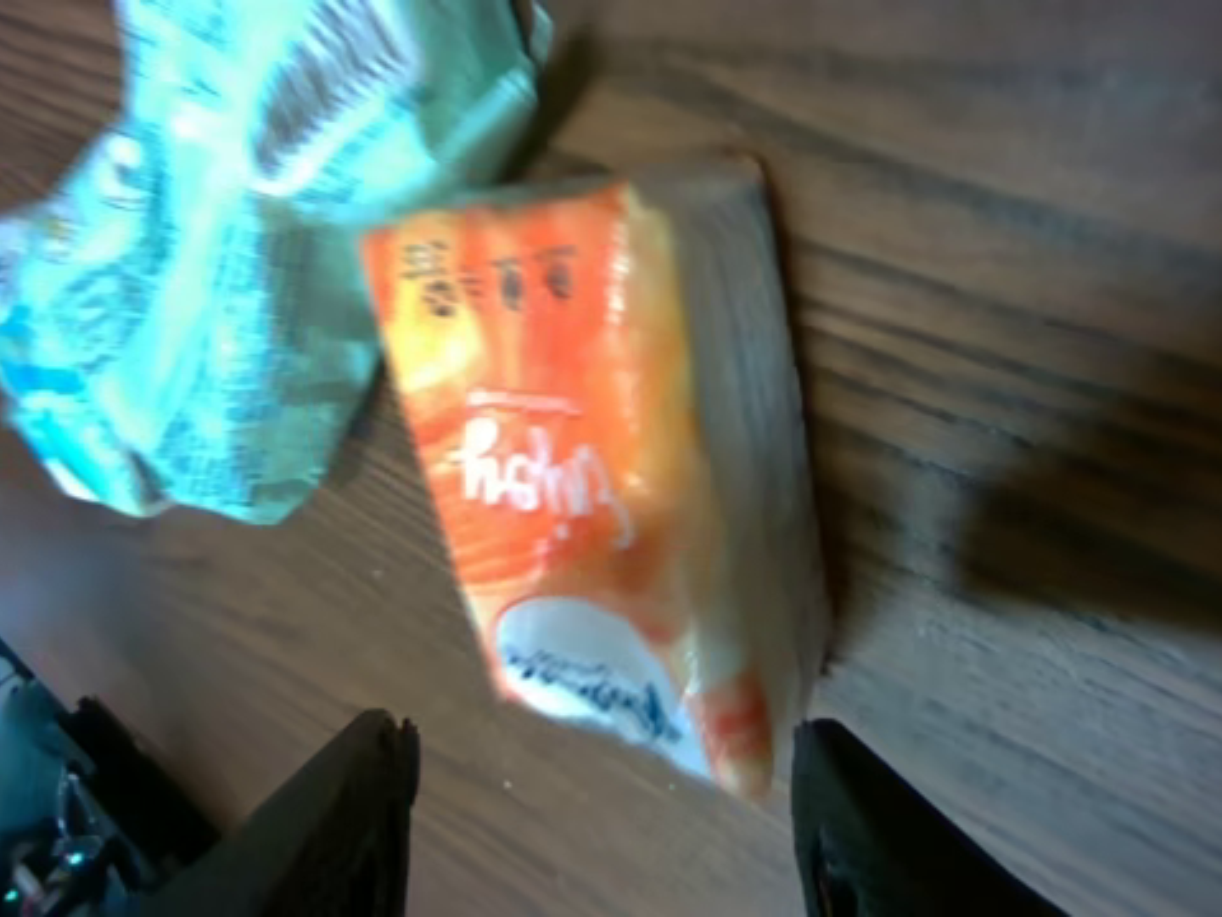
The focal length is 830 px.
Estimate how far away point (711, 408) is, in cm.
8.9
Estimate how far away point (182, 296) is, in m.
0.133
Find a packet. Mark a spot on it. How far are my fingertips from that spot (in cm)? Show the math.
Where the fingertips would meet: pixel (620, 758), depth ≈ 9.5 cm
Packet: pixel (581, 296), depth ≈ 8.6 cm
Ahead = object depth - fingertip depth = 8.6 - 9.5 = -0.9 cm
Right of the fingertips ≈ -0.4 cm
Down from the fingertips ≈ -5.1 cm
Straight-line distance = √(ahead² + right² + down²) = √((-0.9)² + (-0.4)² + (-5.1)²) = 5.2 cm
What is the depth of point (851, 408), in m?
0.103
